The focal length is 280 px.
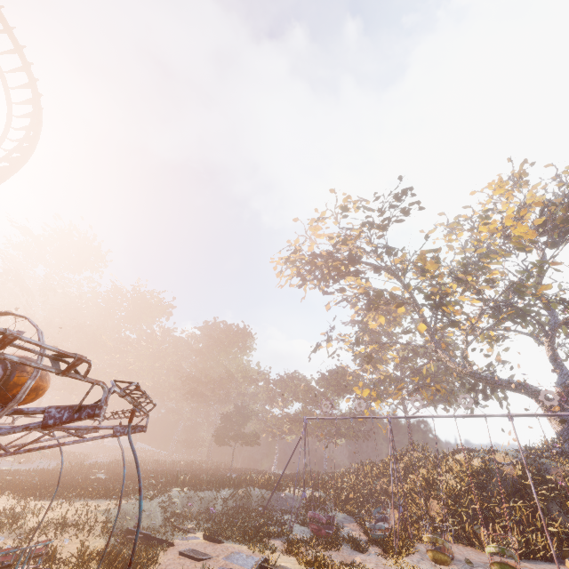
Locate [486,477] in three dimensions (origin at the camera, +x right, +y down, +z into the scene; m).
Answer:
(13.01, 12.44, 18.30)

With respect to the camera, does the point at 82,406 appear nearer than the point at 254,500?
Yes

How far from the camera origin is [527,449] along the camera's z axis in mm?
21234

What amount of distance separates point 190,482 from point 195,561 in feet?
49.5

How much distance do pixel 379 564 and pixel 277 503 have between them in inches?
500

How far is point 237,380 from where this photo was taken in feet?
179

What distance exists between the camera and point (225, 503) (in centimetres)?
2150

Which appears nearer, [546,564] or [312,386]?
[546,564]

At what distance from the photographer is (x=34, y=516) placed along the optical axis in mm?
12719

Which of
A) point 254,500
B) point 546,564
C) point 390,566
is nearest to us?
point 390,566

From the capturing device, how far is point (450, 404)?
3316 cm

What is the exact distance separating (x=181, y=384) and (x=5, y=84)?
51.9 meters

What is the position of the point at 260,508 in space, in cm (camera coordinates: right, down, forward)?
(-176, 1607, 2045)

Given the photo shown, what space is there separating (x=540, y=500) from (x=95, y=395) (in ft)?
292

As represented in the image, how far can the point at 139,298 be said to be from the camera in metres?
63.8

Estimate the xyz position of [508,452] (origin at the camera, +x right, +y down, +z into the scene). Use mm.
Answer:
(16885, 12656, 21484)

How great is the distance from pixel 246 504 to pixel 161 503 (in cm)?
821

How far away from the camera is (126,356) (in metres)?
60.4

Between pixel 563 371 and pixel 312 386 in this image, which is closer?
pixel 563 371

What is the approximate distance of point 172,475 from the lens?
28281 millimetres

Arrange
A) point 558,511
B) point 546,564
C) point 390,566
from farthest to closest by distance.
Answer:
point 558,511
point 546,564
point 390,566

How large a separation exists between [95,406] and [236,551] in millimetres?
14335

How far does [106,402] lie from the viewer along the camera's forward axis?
98.0 inches
